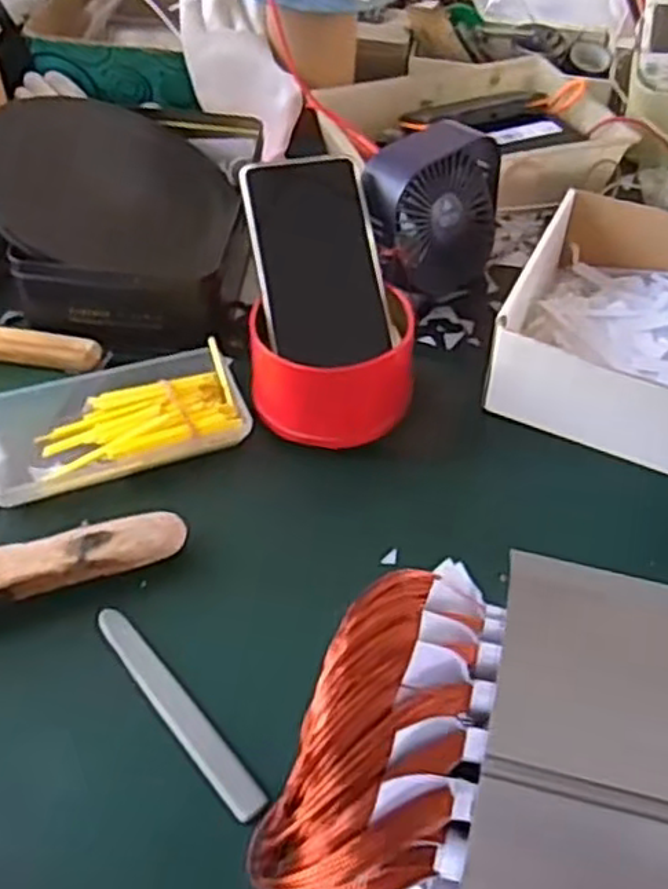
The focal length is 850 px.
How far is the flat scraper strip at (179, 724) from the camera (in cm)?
40.3
